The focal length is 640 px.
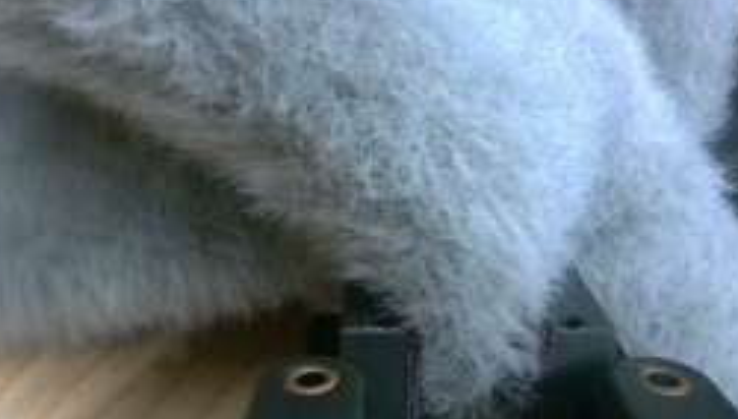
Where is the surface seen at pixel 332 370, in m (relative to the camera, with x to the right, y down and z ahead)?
(-0.004, 0.019, 0.073)

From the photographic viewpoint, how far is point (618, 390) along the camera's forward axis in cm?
6.9

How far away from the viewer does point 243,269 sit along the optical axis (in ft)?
0.306

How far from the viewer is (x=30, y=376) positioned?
10.5cm

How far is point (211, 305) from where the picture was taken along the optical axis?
9.3 centimetres

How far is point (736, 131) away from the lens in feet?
0.398

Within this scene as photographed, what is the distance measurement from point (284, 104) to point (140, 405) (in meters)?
0.064

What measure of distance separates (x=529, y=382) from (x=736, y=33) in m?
0.084

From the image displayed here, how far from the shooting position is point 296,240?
90 mm

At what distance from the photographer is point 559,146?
0.276ft

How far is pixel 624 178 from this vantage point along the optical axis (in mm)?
91

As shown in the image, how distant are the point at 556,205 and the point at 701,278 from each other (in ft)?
0.093

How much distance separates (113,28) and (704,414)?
7.7 cm

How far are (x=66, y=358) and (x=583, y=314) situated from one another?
0.086 metres

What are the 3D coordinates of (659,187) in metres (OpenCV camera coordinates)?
(0.042, -0.003, 0.091)

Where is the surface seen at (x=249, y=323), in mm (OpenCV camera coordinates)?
(-20, 20, 110)

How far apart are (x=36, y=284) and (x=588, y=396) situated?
2.95 inches

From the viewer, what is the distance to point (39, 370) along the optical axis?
106mm
